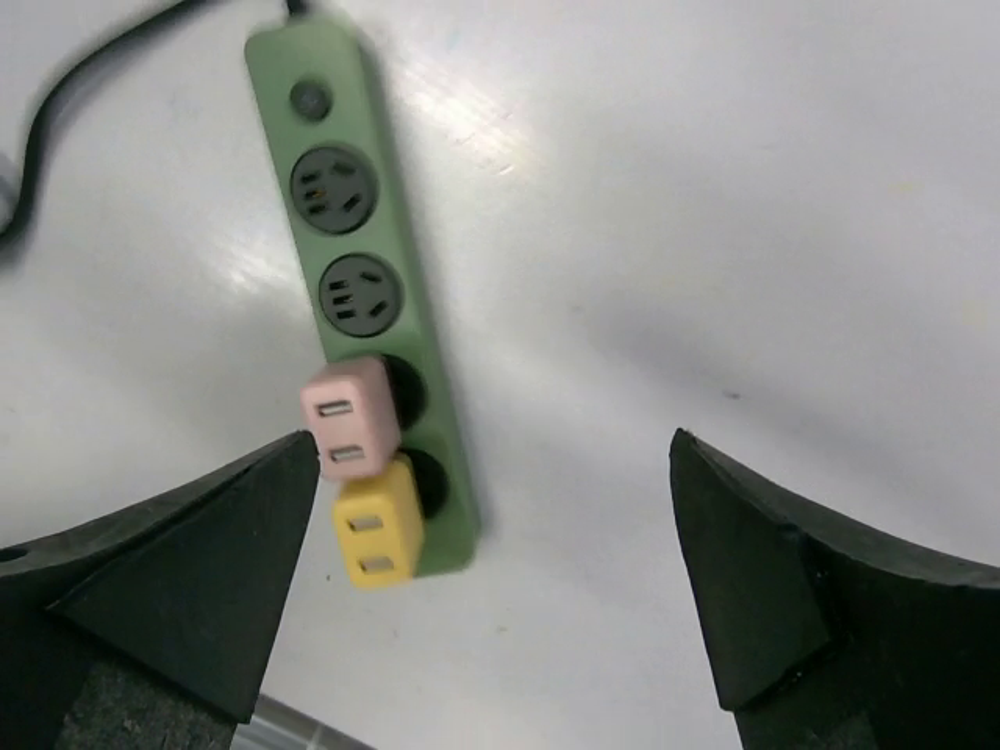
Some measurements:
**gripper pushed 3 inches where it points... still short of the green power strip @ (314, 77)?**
Yes.

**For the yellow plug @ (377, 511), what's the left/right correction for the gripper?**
Left by 1.7 inches.

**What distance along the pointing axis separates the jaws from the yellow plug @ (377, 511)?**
0.9 inches.

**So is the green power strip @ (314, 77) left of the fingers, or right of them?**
Left.

